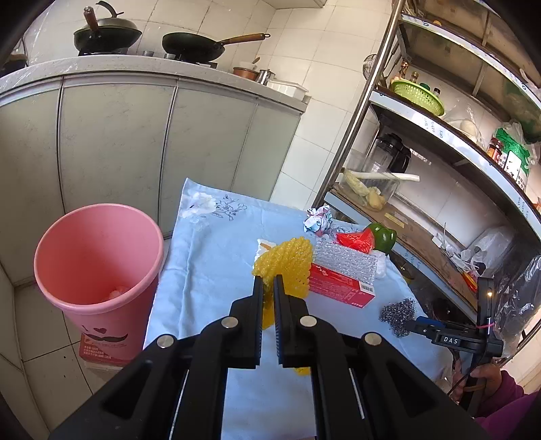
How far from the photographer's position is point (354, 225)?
0.551 m

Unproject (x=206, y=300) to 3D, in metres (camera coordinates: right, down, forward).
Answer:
(-0.078, 0.088, 0.241)

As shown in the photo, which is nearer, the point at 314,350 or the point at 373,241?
the point at 314,350

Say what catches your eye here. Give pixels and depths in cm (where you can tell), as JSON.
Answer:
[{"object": "blue cloth", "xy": [210, 264], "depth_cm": 29.2}, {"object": "pink bin", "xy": [98, 257], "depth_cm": 31.4}, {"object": "yellow foam fruit net", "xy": [287, 267]}]

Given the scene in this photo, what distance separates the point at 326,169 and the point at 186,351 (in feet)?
3.734

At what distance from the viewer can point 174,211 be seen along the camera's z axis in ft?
2.767

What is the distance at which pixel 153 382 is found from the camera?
0.043m

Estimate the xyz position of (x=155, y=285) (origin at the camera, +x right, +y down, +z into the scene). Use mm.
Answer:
(-148, 73, 237)

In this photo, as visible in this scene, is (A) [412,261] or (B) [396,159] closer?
(A) [412,261]

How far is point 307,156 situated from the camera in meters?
1.129

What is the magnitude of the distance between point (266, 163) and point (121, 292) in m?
0.964

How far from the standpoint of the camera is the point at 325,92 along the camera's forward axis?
3.079ft

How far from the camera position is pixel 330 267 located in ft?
1.162

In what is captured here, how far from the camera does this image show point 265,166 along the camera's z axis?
3.717 ft

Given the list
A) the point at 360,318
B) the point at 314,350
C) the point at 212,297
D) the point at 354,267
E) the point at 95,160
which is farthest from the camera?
the point at 95,160

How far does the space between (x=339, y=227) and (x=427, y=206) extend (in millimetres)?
638

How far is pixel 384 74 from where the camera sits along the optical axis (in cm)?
65.7

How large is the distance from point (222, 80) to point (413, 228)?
0.928m
